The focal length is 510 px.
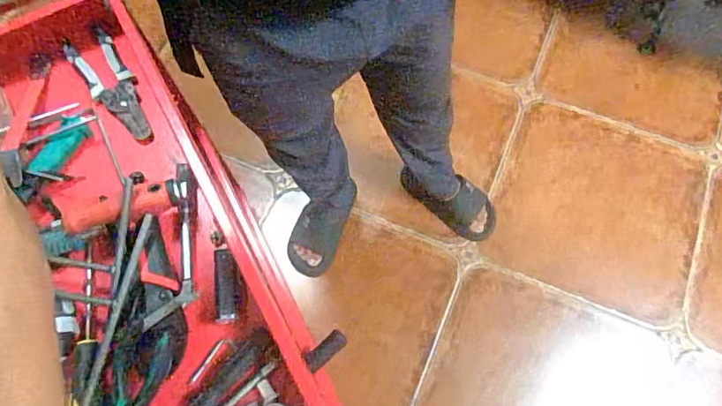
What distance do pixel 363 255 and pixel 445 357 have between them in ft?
0.950

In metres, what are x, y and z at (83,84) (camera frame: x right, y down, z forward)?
(-0.336, -0.144, 0.612)

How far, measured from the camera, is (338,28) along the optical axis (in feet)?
1.972

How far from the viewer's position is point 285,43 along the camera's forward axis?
60.6 centimetres

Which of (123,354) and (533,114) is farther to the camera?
(533,114)

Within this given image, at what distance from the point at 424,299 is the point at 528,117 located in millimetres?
544

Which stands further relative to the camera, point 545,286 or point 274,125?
point 545,286

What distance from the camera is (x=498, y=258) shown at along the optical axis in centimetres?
117.6

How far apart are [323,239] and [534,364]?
1.753 feet

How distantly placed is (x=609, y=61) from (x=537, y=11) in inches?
9.25

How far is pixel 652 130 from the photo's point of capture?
1266 millimetres

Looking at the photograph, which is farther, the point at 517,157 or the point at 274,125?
the point at 517,157

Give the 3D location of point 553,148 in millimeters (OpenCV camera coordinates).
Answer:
(484, -136, 1269)

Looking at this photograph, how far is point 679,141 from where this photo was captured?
124.7cm

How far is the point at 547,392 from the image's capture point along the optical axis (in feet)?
3.524

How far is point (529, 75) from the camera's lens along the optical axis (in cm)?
133.7

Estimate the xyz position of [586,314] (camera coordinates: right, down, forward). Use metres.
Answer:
(0.505, 0.250, 1.132)

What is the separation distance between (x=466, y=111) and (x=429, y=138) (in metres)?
0.321

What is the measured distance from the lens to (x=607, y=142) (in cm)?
126.1

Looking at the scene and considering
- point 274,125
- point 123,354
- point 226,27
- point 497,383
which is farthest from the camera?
point 497,383

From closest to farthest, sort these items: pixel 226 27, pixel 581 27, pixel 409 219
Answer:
1. pixel 226 27
2. pixel 409 219
3. pixel 581 27

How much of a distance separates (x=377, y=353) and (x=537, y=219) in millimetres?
496

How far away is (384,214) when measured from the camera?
3.957ft
